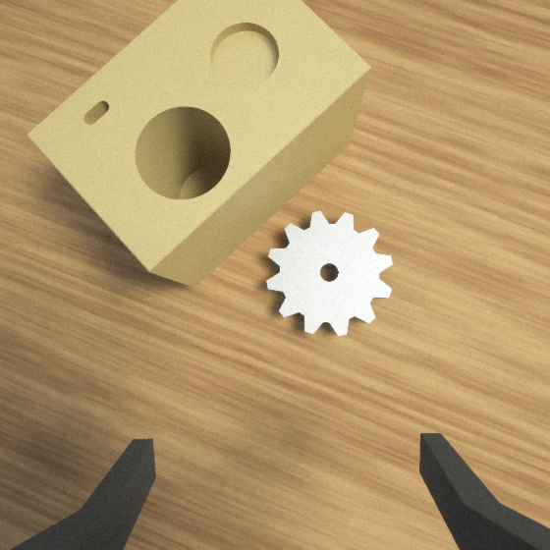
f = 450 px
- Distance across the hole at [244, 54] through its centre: 2.3 centimeters
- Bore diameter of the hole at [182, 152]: 3.1 centimeters
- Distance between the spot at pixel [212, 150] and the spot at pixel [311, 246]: 5.7 centimeters
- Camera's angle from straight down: 7°
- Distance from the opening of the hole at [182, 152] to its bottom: 5.5 centimeters
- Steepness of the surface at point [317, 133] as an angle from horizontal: 90°
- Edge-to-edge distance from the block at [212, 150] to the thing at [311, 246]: 1.0 centimeters
